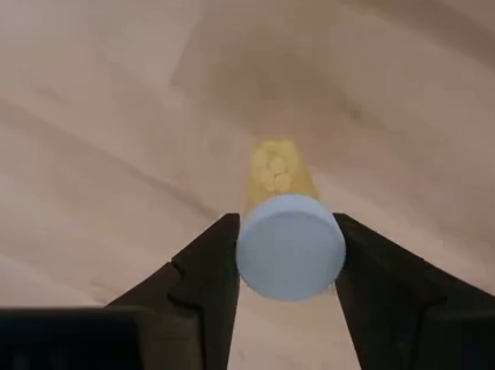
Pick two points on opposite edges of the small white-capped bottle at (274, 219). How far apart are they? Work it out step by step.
Physical size ≈ 2.3 cm
Opposite edges: (241, 219), (334, 219)
Size in pixels = 334 - 241 = 93 px
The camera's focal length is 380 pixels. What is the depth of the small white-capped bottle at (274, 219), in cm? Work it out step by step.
Distance from the camera = focal length × physical size / size in pixels = 380 × 2.3 / 93 = 9.4 cm
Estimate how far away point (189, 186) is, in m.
0.20
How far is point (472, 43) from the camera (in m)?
0.16
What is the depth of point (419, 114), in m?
0.17
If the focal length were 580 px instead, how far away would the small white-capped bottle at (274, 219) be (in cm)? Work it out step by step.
Distance from the camera = focal length × physical size / size in pixels = 580 × 2.3 / 93 = 14.3 cm
